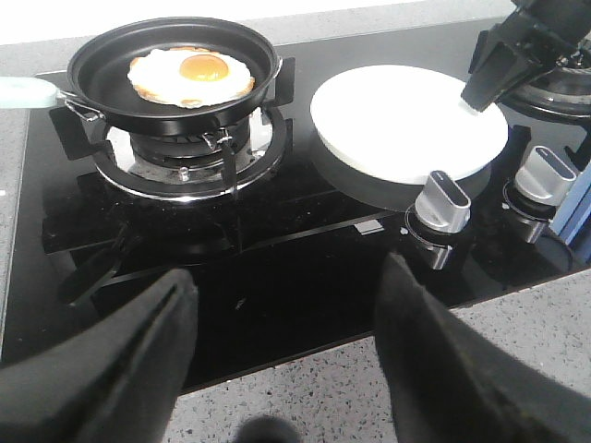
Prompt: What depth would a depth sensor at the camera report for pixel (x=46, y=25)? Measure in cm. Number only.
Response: 58.5

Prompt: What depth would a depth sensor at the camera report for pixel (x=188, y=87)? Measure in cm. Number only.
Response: 36.9

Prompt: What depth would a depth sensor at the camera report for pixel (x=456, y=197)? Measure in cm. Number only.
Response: 32.7

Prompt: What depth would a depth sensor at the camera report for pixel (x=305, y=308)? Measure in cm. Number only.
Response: 30.2

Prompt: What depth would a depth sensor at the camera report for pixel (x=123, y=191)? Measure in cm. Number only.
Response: 37.9

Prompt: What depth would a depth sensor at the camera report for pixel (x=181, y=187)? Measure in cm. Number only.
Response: 36.9

